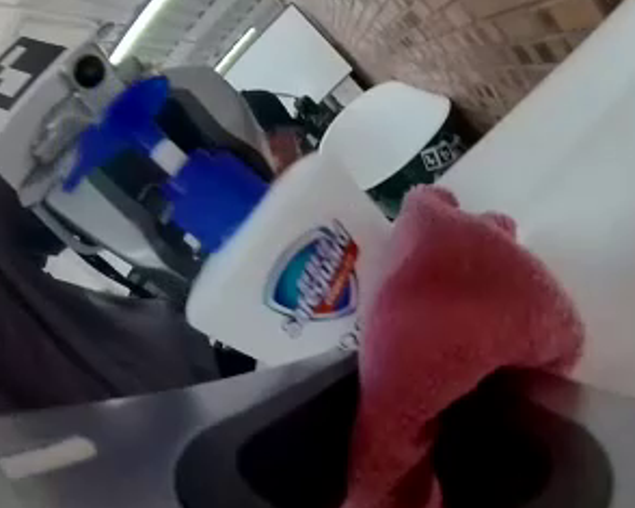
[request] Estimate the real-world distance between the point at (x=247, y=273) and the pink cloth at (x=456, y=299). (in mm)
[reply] 62
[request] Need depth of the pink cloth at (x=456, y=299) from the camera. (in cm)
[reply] 7.6
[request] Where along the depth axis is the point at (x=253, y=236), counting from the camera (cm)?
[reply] 10.0
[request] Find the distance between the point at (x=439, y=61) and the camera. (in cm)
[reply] 92.6
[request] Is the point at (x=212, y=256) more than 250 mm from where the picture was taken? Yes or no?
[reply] No.
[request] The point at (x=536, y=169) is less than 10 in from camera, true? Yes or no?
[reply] Yes.
